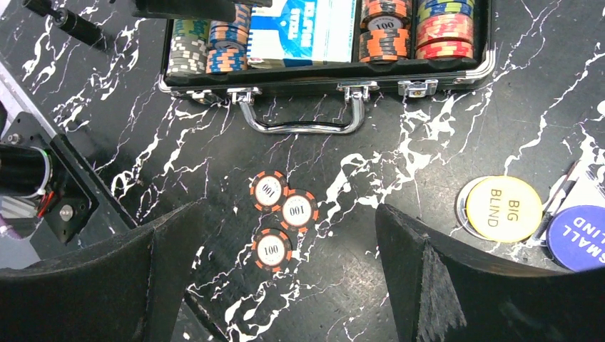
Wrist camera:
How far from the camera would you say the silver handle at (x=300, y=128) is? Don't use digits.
twenty-nine centimetres

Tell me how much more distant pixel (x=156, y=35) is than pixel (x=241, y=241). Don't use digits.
six centimetres

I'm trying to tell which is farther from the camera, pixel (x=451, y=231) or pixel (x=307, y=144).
pixel (x=307, y=144)

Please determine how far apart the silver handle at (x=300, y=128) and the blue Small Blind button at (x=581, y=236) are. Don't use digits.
twenty-two centimetres

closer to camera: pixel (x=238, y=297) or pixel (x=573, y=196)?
pixel (x=573, y=196)

